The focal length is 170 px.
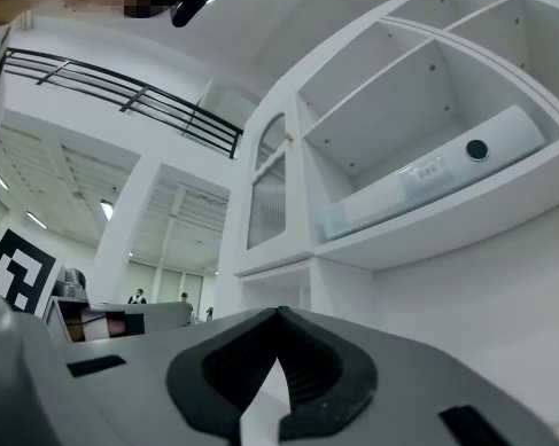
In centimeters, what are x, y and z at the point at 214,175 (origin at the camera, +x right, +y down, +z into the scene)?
(-70.0, -50.4, 175.8)

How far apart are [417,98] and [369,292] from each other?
0.46m

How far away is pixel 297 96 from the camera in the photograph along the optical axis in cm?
54.6

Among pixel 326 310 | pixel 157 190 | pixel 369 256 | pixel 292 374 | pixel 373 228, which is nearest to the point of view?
pixel 292 374

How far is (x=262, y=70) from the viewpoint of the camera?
312.8cm

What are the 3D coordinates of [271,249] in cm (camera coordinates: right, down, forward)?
(-1.7, 5.5, 35.8)

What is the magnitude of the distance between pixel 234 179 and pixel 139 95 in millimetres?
1864

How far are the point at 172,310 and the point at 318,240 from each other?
23.5cm

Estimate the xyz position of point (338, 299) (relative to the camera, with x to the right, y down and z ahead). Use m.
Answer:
(0.099, 0.130, 0.272)

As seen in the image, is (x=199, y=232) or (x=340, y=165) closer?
(x=340, y=165)

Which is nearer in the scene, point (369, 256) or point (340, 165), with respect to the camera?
point (369, 256)

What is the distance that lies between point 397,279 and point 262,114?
2.10 meters

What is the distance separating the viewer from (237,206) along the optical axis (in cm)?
142.3

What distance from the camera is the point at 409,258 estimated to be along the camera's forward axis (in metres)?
0.30

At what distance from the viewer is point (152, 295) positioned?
438.9 cm

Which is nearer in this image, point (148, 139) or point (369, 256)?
point (369, 256)

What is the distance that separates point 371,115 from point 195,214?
8.968ft

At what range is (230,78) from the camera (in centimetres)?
276.5

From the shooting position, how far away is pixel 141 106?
5.382 feet

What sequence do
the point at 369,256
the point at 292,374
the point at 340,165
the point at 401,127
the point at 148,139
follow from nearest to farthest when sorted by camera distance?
the point at 292,374 < the point at 369,256 < the point at 401,127 < the point at 340,165 < the point at 148,139

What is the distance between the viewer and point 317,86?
0.54 metres

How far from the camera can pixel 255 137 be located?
0.73 m

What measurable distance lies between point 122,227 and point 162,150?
2.797ft
